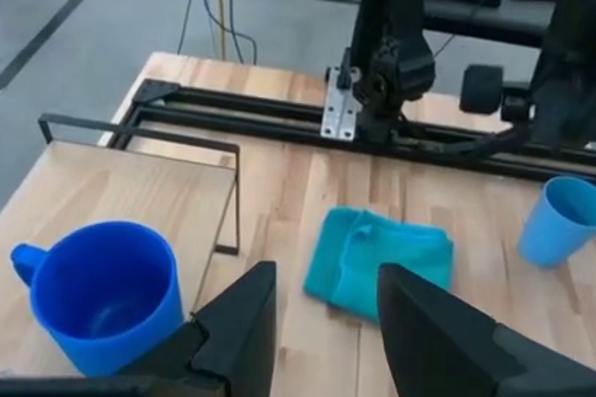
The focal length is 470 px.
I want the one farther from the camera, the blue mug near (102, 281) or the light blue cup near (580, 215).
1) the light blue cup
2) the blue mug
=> 1
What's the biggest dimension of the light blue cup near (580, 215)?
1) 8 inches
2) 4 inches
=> 2
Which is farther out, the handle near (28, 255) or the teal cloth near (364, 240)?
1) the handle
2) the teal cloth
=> 2
